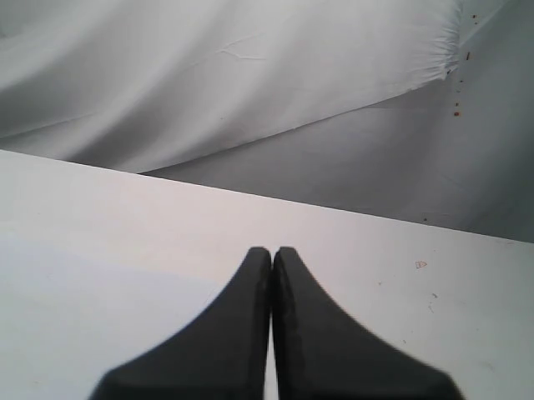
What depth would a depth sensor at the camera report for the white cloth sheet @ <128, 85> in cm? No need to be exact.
Approx. 103cm
